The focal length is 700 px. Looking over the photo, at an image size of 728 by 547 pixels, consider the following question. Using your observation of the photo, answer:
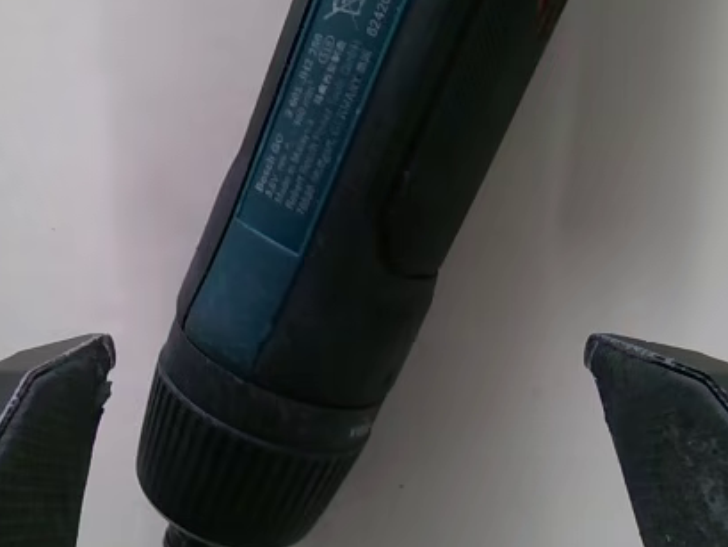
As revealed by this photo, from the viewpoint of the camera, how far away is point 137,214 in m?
0.139

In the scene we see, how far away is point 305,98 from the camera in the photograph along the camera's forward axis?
9.8 centimetres

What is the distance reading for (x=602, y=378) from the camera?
103mm

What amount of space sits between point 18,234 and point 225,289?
0.221 ft

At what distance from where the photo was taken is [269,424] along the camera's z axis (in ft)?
0.347

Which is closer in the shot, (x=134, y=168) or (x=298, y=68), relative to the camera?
(x=298, y=68)

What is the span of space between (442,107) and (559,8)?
22 mm

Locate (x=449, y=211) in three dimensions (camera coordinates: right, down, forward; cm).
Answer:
(1.2, -0.9, 10.1)

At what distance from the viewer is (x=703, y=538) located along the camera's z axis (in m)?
0.077

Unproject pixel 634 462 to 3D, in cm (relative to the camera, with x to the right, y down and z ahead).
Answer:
(3.5, 2.5, 9.3)

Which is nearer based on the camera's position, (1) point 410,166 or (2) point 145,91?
(1) point 410,166

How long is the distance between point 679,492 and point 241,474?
0.201 feet

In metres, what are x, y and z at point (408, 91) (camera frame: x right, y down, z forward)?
(0.006, -0.024, 0.093)

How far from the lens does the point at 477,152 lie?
9.9cm

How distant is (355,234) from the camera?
0.099 metres

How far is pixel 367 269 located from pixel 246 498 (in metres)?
0.042

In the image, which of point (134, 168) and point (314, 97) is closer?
point (314, 97)

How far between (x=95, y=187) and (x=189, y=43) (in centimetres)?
3.5

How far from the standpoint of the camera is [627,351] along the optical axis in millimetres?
96

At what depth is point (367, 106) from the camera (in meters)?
0.094

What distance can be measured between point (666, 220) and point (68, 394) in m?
0.097
